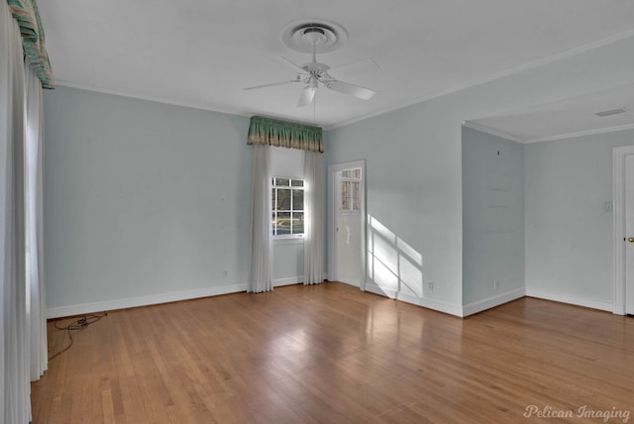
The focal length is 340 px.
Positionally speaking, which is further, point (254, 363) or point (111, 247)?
point (111, 247)

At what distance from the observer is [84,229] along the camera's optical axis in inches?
171

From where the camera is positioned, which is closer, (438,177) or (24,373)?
(24,373)

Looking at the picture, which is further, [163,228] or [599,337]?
[163,228]

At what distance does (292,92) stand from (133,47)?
6.19 ft

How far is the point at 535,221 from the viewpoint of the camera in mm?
5289

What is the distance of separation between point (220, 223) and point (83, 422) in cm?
337

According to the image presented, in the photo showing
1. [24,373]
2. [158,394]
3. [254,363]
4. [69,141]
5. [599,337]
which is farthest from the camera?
[69,141]

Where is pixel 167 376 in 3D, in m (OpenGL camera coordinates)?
(-1.20, -1.33, -2.78)

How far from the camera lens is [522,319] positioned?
4.22 metres

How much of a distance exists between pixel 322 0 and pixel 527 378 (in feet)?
10.9

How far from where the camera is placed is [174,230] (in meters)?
4.95

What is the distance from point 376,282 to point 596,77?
368cm

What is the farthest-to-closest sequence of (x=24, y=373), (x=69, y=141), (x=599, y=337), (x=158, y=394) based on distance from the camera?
(x=69, y=141) > (x=599, y=337) > (x=158, y=394) > (x=24, y=373)

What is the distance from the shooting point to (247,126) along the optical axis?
5.59 metres

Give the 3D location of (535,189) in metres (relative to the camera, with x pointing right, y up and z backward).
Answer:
(3.36, 0.34, -5.29)

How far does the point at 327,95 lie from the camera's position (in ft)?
15.2

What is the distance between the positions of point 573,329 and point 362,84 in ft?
12.1

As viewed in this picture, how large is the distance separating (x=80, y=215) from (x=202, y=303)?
6.32 ft

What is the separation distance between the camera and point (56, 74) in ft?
13.0

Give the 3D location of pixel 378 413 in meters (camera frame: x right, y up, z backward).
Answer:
(0.41, -1.33, -2.27)

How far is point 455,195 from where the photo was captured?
4.34 m

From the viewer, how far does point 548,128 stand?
458 cm
